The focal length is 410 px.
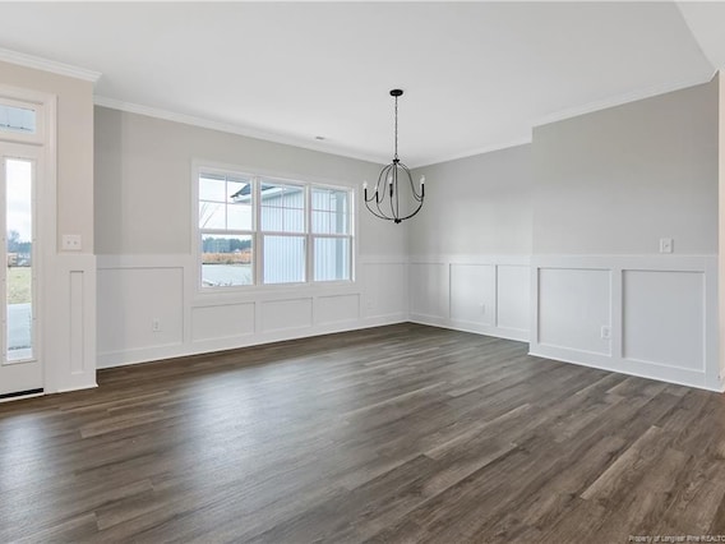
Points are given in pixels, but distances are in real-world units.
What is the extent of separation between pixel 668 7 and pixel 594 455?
9.12 ft

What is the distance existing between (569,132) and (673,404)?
2833 millimetres

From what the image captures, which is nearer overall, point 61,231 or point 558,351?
point 61,231

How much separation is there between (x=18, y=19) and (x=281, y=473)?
3.42 meters

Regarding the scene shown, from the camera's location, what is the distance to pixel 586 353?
439 centimetres

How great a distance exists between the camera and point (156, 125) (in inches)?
179

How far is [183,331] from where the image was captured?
4.77m

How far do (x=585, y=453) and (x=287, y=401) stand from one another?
208 centimetres

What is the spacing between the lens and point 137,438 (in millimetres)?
2595

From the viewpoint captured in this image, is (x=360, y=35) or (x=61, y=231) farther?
(x=61, y=231)

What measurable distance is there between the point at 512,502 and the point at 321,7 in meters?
2.98

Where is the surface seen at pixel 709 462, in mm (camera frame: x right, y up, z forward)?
(1948, -1074, 2345)

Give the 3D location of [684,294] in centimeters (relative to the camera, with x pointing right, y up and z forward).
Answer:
(290, -20, 375)

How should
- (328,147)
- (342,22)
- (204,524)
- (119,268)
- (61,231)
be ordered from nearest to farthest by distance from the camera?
(204,524) < (342,22) < (61,231) < (119,268) < (328,147)

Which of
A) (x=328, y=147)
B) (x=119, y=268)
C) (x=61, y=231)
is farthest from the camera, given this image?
(x=328, y=147)

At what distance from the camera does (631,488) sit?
2.09m

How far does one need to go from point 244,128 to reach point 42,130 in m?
2.18

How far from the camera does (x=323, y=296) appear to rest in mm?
6145

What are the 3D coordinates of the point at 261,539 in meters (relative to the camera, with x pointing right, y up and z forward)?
(-0.42, -1.09, 1.68)

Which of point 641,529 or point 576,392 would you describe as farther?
point 576,392

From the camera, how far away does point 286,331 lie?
5.69 m

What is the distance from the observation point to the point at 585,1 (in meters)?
2.54

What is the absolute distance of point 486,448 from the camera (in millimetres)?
2498
